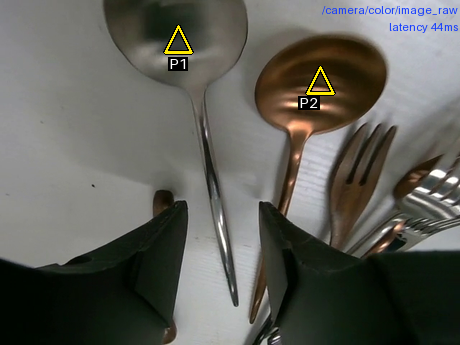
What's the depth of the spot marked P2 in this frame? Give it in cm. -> 10.3
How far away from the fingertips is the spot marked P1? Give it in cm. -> 8.2
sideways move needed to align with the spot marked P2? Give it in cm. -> right 3.8
